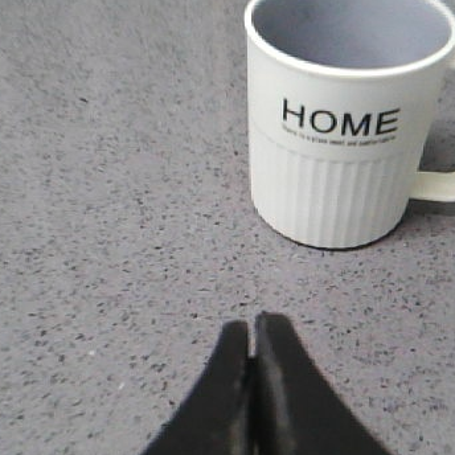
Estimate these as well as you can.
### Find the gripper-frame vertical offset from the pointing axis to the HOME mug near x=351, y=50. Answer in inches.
1.1 up

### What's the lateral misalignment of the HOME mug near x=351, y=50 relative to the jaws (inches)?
1.7 to the right

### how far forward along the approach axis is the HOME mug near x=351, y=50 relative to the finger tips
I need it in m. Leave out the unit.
0.197

